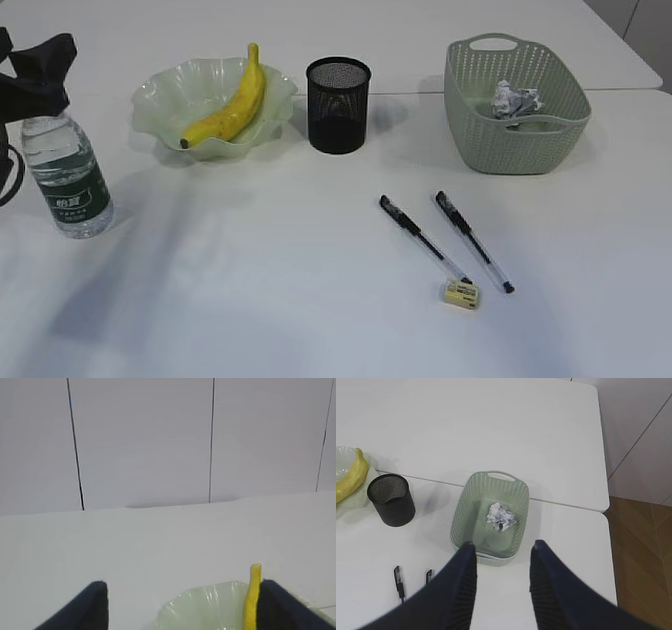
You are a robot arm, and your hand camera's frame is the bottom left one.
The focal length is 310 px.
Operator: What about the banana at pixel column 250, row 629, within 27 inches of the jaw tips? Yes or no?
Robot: yes
